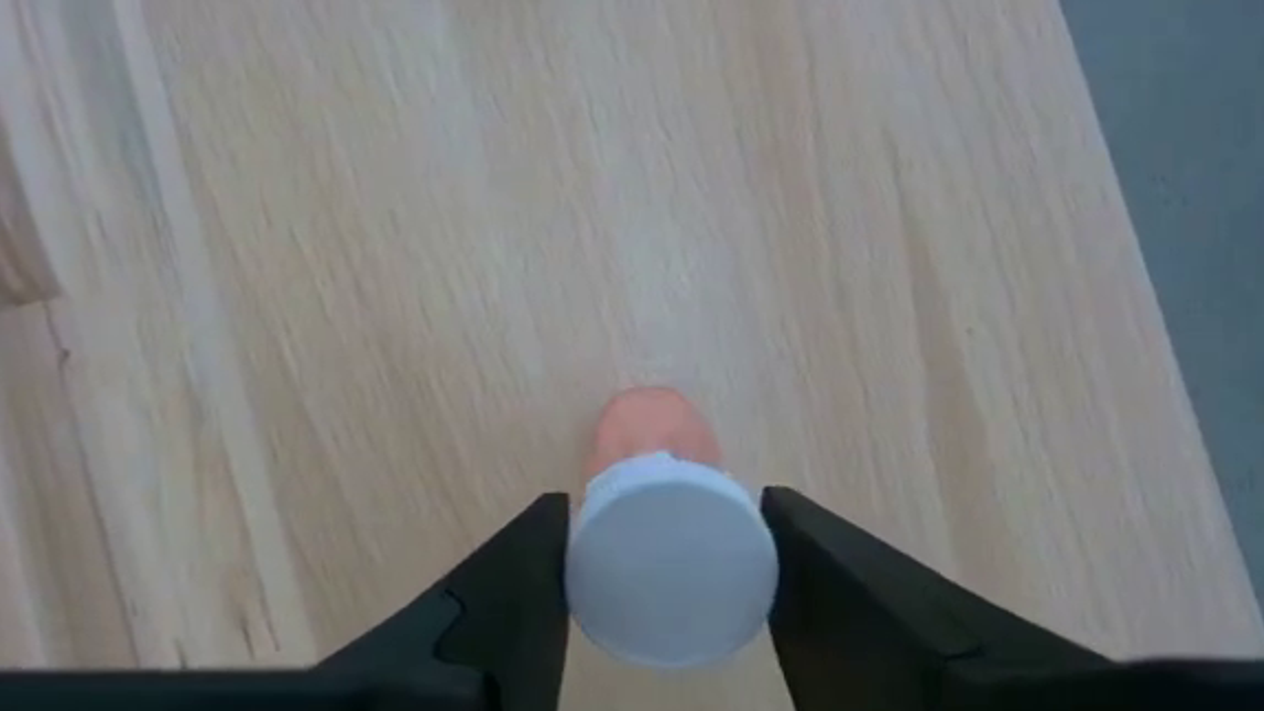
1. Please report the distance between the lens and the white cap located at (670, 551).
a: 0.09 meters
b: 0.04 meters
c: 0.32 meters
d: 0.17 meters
a
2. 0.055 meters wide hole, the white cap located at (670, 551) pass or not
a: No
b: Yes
b
